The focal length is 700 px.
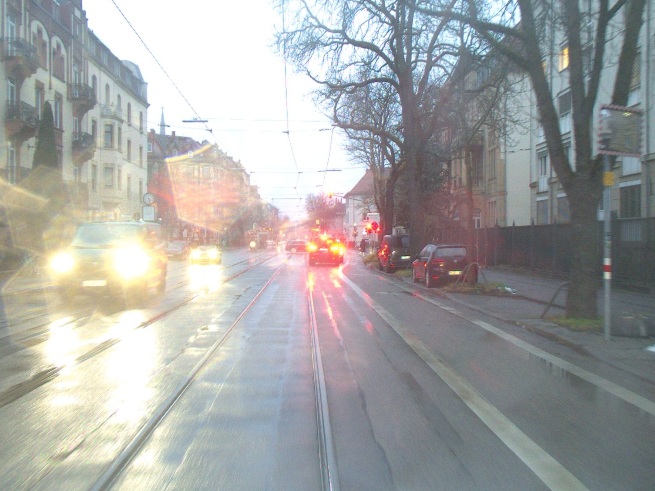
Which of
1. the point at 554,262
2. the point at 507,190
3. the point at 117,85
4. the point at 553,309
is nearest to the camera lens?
the point at 553,309

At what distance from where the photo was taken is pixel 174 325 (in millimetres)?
12427

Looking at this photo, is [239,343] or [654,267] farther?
[654,267]

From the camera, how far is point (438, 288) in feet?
72.2

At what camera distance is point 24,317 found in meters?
13.8

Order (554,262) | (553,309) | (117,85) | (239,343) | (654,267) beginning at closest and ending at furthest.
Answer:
(239,343), (553,309), (654,267), (554,262), (117,85)

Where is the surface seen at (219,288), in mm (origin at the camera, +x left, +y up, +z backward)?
(3332, -1280, -21693)

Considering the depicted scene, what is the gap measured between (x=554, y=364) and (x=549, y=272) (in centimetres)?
1796

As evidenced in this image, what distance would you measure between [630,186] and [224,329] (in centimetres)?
2649

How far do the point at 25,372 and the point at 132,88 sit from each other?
214 ft

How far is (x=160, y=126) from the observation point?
27765 mm

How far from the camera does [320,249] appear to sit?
140ft

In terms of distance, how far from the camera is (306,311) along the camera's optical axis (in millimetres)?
15165

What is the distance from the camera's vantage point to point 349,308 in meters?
15.8

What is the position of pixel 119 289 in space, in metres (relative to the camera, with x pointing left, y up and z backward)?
(5.00, -1.01, -16.90)

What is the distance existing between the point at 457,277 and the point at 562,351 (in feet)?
45.2

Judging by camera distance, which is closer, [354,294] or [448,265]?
[354,294]

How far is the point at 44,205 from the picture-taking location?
31.8m

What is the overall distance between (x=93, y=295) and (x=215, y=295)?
3498 mm

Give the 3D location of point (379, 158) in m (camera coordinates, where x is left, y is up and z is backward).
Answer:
(-3.89, 6.14, -52.27)

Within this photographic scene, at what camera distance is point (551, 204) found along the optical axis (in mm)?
42728

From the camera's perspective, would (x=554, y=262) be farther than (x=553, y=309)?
Yes

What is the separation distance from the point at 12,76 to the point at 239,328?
115 feet
